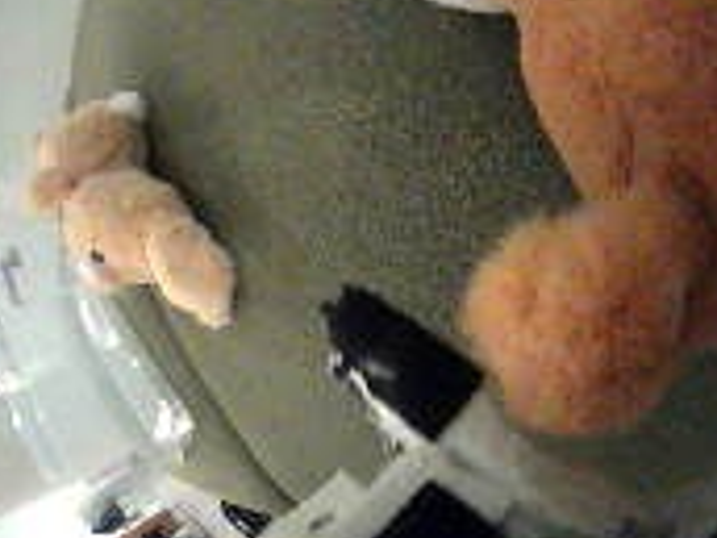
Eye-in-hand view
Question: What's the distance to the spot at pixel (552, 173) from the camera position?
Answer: 9.1 centimetres from the camera.

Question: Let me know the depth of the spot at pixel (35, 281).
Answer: Maybe 28.9 centimetres.

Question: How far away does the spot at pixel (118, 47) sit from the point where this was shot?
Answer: It's roughly 19.2 centimetres from the lens.

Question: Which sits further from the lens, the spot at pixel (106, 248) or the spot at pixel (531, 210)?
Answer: The spot at pixel (106, 248) is farther.

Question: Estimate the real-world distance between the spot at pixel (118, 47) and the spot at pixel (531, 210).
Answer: ~34.7 centimetres

